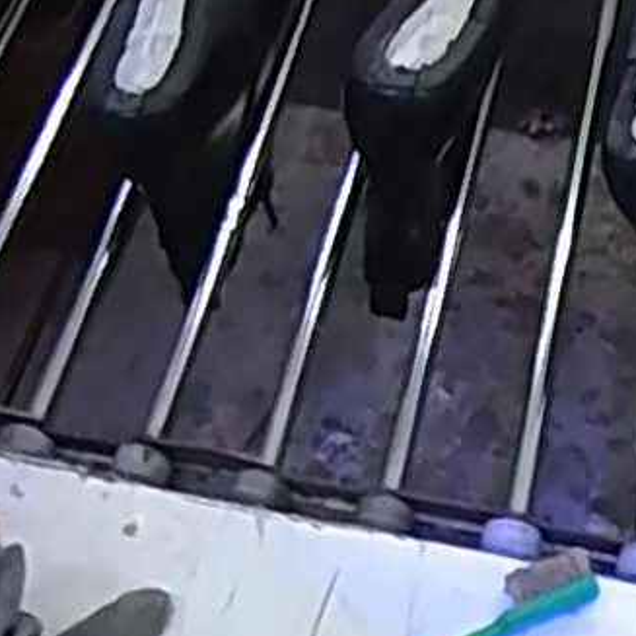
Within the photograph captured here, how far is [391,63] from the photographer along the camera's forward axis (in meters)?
0.593

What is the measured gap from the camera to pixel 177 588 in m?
0.535

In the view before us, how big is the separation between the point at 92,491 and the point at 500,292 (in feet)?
1.153

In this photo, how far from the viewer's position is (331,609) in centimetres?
52.1

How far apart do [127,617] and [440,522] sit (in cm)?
14.4

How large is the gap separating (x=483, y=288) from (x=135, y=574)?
0.362 meters

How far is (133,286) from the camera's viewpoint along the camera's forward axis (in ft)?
2.726

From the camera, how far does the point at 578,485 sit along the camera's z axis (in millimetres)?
731

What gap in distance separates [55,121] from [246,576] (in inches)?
12.36

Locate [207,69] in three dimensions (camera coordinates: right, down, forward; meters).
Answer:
(-0.056, -0.127, 0.651)

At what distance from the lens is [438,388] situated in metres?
0.778

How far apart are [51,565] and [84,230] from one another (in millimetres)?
201

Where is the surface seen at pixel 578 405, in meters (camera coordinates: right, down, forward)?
(0.156, 0.053, 0.757)

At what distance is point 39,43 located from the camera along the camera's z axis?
0.800 meters

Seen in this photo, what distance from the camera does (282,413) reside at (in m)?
0.616

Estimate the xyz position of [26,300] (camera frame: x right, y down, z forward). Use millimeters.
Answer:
(-147, -10, 669)

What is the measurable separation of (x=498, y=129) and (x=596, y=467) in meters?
0.254

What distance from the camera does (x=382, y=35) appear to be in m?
0.612
